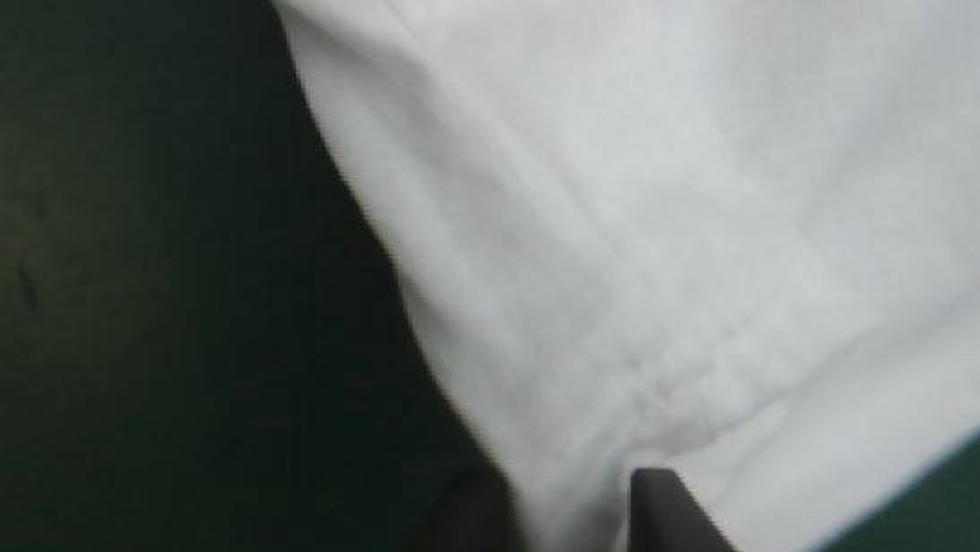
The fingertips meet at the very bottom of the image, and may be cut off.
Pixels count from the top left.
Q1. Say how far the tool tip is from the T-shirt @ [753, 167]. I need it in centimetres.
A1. 8.5 cm

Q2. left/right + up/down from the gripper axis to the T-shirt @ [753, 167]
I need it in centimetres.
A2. 3.5 cm right, 3.5 cm up

